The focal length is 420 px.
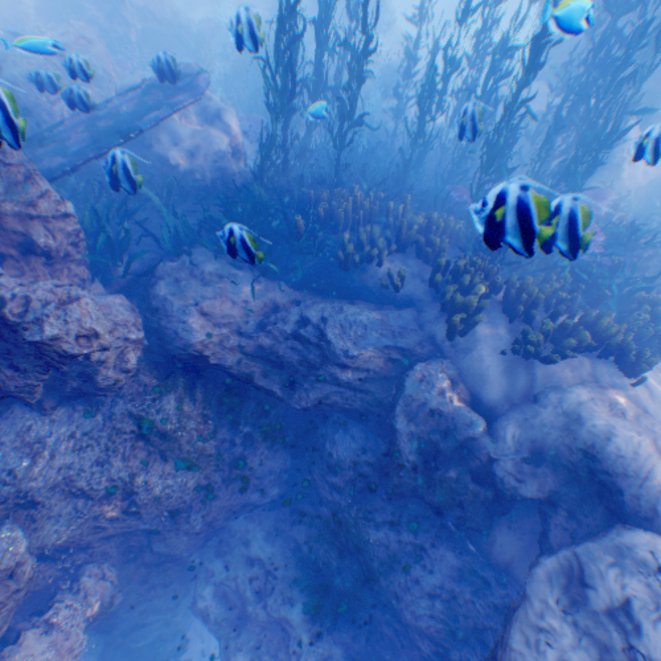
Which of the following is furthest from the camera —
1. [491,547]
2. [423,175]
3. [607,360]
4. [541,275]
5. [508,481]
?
[423,175]

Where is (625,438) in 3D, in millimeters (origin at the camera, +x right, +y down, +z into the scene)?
(4010, 1477, 5667)

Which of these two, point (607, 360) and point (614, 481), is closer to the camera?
point (614, 481)

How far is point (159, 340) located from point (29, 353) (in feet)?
7.62

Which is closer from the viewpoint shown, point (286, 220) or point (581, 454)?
point (581, 454)

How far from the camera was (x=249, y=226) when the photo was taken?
8653 millimetres

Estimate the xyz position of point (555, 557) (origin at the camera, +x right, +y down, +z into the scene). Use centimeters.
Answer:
(282, 285, 509)

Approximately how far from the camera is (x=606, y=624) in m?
4.50

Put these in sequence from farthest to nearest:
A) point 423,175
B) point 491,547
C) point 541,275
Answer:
point 423,175 → point 541,275 → point 491,547

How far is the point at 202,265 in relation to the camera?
7.92 m

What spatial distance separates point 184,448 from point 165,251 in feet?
12.4

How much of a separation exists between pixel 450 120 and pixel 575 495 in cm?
1169

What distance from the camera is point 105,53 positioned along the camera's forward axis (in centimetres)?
1368

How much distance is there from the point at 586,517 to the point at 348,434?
13.3 ft

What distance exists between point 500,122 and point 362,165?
3.86 metres

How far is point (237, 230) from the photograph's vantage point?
460 cm

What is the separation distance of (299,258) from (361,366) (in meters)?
2.38

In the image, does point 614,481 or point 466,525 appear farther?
point 466,525

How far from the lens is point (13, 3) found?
16.8m

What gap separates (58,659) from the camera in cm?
579

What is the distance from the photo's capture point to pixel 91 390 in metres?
6.25

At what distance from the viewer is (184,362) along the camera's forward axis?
23.9 feet

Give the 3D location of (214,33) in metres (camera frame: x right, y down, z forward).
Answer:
(-4.97, -12.60, 19.25)
